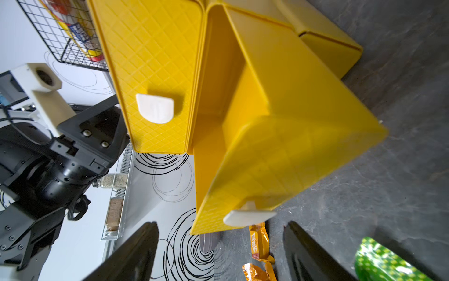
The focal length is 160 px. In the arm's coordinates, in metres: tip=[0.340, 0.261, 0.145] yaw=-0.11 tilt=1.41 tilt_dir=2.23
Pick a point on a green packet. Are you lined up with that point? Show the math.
Green packet: at (379, 265)
Where the gripper would land if lowered vertically: (387, 223)
Error right in the image ≈ -0.007 m
Error up in the image ≈ -0.028 m
Image right, in the arm's axes = (cos(yaw), sin(yaw)) = (cos(-0.11), sin(-0.11)) = (0.994, -0.110)
Image up, in the arm's axes = (-sin(yaw), cos(yaw)) = (0.110, 0.994)
Move = error right × image right + error up × image up = -0.007 × (0.994, -0.110) + (-0.028) × (0.110, 0.994) = (-0.010, -0.027) m
Target = tip + move = (0.340, 0.261) + (-0.010, -0.027) = (0.330, 0.234) m
Length of the move = √((-0.010)² + (-0.027)²) = 0.029 m
Lined up (within 0.02 m)? 0.029 ≥ 0.02, so no
